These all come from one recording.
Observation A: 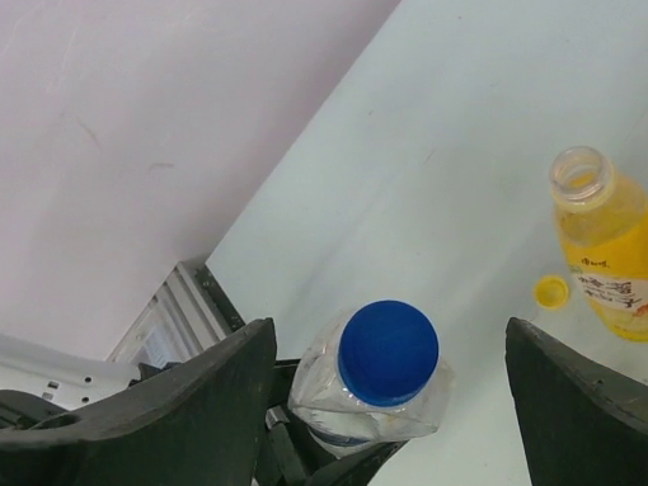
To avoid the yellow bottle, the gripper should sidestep left.
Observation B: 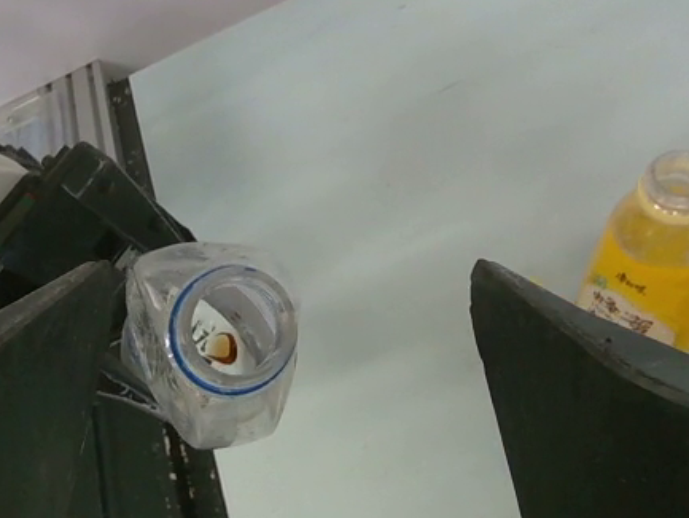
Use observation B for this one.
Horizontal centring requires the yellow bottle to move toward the left.
